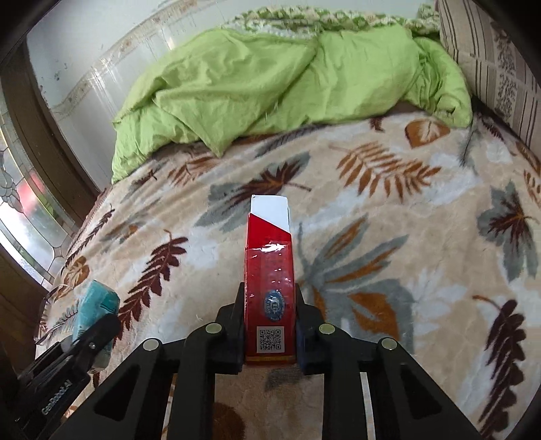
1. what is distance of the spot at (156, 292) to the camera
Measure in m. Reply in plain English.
The estimated depth of the spot at (156, 292) from the camera is 0.208 m.
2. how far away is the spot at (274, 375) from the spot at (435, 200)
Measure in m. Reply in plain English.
The distance from the spot at (435, 200) to the spot at (274, 375) is 0.239 m.
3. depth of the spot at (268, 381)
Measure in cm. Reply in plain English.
The distance from the camera to the spot at (268, 381) is 12.4 cm.
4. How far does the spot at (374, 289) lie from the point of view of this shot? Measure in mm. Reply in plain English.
The z-distance from the camera to the spot at (374, 289) is 146 mm.
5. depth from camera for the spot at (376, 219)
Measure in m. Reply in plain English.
The spot at (376, 219) has a depth from the camera of 0.189 m.
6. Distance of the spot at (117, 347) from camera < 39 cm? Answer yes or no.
yes
